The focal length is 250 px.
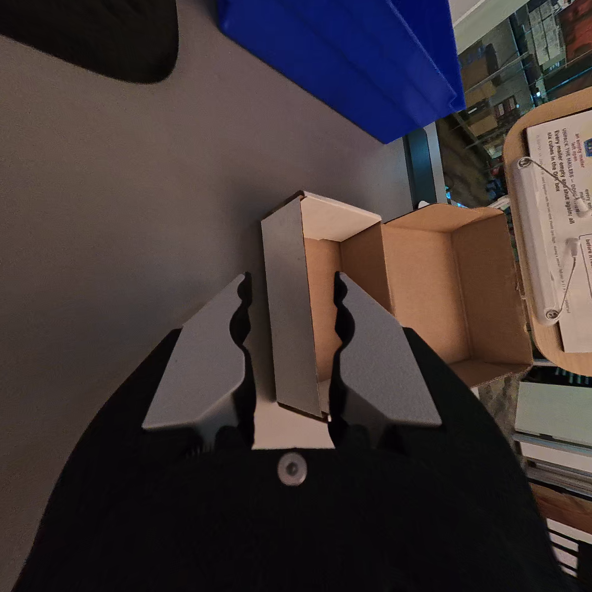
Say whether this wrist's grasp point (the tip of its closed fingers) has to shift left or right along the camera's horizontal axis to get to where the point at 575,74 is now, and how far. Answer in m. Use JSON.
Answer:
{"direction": "right", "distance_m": 3.062}

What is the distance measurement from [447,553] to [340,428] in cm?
18.9

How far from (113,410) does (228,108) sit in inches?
9.19

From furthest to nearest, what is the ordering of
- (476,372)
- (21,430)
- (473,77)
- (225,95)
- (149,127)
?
(473,77) > (476,372) > (225,95) > (149,127) > (21,430)

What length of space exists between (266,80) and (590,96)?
0.386 meters

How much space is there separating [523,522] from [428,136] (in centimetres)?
63.7

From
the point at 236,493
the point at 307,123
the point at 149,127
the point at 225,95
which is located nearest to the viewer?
the point at 236,493

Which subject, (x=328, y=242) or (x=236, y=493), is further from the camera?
(x=328, y=242)

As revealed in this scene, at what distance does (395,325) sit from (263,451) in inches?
2.53

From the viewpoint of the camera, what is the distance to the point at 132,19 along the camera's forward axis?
14.9cm

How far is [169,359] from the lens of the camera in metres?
0.080

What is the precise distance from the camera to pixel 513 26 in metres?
2.407

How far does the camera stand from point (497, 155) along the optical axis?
3970 millimetres

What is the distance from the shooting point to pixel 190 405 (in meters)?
0.066

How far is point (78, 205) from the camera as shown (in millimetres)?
136

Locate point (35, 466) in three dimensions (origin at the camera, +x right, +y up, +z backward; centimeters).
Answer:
(-11.9, -7.8, -11.4)

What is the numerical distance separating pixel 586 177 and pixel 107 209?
0.487m

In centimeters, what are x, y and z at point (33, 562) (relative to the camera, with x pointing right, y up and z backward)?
(-4.4, -4.5, -4.2)

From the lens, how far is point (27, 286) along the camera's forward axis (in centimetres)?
12.0

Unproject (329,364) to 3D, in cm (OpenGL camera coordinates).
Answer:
(3.2, -6.6, -24.1)

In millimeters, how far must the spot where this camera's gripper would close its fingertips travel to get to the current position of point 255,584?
129

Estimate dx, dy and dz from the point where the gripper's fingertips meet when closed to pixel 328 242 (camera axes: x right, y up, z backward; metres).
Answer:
(0.036, 0.043, -0.110)

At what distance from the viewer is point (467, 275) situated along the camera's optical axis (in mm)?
270

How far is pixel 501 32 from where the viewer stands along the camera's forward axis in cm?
251.2

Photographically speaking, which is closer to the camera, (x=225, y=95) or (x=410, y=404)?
(x=410, y=404)

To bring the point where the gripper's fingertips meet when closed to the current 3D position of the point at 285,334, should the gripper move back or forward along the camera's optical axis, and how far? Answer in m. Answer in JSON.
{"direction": "forward", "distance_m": 0.030}
